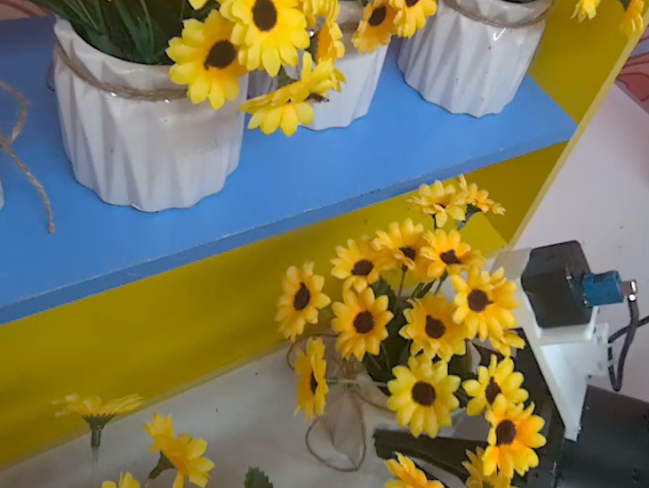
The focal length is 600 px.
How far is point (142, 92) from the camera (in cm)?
25.6
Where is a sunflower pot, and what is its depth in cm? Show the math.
Position in the image: (154, 149)
Edges: (57, 99), (228, 174)
Apparent size = √((228 − 57)² + (174 − 99)²) = 187 px
Real size ≈ 8.5 cm
Depth = focal length × real size / apparent size = 600 × 8.5 / 187 = 27.3 cm
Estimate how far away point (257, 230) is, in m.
0.315
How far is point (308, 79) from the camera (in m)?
0.225
